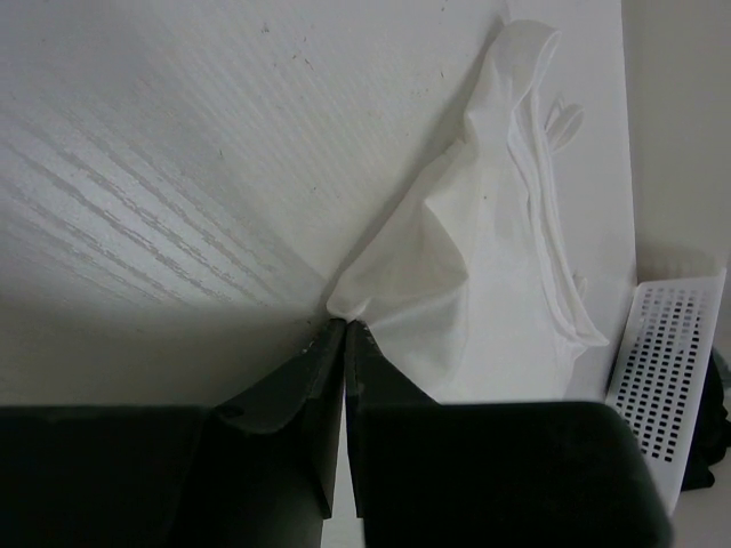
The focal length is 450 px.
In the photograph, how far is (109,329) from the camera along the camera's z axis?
0.095 metres

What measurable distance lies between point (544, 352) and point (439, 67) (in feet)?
0.841

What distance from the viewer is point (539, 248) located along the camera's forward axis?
294 mm

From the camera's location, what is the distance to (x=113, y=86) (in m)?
0.088

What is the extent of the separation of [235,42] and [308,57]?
0.080 ft

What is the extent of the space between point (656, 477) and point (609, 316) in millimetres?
205

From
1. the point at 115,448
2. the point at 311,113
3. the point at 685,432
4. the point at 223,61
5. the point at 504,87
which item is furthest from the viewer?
the point at 685,432

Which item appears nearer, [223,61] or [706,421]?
[223,61]

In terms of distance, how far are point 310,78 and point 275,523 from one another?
0.112 meters

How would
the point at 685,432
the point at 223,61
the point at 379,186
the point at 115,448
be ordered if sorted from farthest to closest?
the point at 685,432
the point at 379,186
the point at 223,61
the point at 115,448

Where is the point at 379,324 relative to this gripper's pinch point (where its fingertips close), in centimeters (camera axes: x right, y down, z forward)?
(1.3, 0.0, 1.6)

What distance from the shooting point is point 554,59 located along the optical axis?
264mm

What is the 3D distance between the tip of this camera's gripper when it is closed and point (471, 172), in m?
0.101

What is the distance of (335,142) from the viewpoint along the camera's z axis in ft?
0.452

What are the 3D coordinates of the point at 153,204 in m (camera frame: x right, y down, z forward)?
(-0.045, -0.017, 0.098)

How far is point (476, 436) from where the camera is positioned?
0.032 m

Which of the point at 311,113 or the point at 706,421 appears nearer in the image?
the point at 311,113

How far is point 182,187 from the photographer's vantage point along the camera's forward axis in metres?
0.103

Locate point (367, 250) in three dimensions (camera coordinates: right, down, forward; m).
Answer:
(0.004, -0.011, 0.159)

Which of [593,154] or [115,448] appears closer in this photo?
[115,448]

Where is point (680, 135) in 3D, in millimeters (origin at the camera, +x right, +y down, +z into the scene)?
(350, -157, 477)

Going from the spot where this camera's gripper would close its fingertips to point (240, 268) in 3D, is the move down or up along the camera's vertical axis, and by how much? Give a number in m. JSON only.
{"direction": "up", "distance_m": 0.020}

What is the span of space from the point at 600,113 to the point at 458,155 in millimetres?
254

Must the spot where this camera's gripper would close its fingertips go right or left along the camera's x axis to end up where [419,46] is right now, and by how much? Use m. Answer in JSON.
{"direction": "right", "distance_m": 0.028}

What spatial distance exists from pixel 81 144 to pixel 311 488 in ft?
0.255

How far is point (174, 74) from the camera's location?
97 millimetres

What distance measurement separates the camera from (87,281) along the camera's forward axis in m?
0.091
